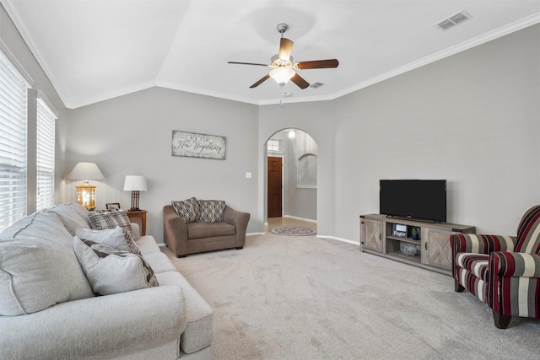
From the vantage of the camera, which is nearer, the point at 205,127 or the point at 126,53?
the point at 126,53

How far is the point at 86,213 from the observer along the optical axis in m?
2.88

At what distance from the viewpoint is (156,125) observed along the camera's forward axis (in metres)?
5.02

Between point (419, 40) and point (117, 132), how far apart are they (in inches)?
187

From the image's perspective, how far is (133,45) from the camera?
3.24 m

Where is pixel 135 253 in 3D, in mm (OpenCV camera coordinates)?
(-946, 516, 1953)

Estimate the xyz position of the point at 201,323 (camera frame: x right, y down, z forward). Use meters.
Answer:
(-0.36, 0.75, 1.45)

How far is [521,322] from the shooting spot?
2.29 meters

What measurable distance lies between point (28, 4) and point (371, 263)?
4.50 m

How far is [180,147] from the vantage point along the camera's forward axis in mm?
5199

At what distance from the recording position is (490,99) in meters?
3.43

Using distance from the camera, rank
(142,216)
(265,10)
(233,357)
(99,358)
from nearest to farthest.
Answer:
(99,358), (233,357), (265,10), (142,216)

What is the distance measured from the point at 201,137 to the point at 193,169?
64 cm

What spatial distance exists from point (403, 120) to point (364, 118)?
0.76m

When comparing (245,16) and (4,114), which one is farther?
(245,16)

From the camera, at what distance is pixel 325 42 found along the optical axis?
11.8 feet

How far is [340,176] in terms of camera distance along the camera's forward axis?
554cm

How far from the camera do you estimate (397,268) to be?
12.3 feet

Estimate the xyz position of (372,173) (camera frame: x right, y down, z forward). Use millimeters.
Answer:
(1815, -120, 4918)

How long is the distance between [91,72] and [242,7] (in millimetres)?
2152

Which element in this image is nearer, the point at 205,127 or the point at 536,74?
the point at 536,74

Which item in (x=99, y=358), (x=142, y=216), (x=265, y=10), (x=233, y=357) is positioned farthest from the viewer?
(x=142, y=216)

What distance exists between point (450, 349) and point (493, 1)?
10.6ft
